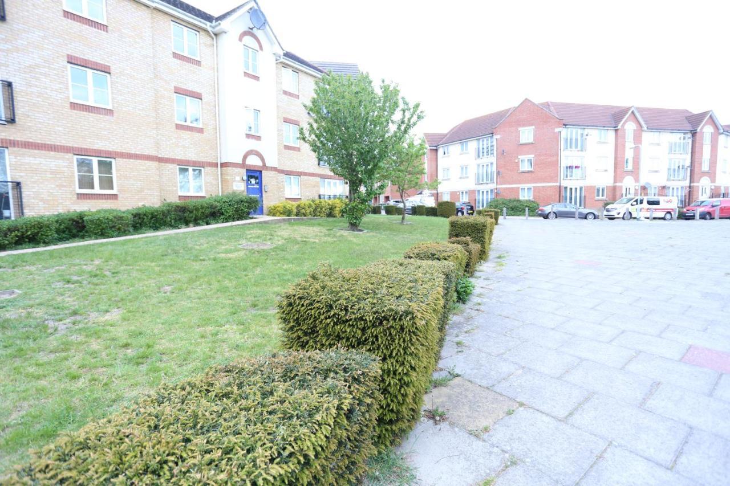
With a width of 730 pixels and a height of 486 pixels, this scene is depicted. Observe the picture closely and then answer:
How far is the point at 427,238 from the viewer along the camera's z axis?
13570 mm

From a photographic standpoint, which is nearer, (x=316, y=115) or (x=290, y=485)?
(x=290, y=485)

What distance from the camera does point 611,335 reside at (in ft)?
15.4

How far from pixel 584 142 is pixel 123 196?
146 ft

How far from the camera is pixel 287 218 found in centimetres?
1645

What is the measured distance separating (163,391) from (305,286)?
143cm

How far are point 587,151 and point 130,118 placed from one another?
4406cm

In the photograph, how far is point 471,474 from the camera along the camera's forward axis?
2410 mm

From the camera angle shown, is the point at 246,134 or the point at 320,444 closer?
the point at 320,444

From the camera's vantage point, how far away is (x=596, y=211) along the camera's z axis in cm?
3262

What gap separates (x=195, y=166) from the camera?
58.5 ft

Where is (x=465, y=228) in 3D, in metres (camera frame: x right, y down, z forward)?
(2.56, -0.38, 9.58)

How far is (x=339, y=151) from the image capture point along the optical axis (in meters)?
14.1

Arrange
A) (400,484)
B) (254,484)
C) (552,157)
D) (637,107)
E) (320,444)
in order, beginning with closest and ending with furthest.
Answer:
(254,484) → (320,444) → (400,484) → (552,157) → (637,107)

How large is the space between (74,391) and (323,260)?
5.83 m

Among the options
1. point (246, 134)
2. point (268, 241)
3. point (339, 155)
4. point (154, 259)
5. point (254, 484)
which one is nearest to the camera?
point (254, 484)

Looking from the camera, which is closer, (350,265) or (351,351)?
(351,351)

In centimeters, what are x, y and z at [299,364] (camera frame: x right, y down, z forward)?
(-37, 68, 212)

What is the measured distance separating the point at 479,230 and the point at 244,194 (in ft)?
39.6

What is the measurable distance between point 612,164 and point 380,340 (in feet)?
165

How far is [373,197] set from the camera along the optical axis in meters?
15.0

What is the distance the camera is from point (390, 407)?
2527mm

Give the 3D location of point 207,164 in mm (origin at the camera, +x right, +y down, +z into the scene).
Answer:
(-7639, -3785, 18266)
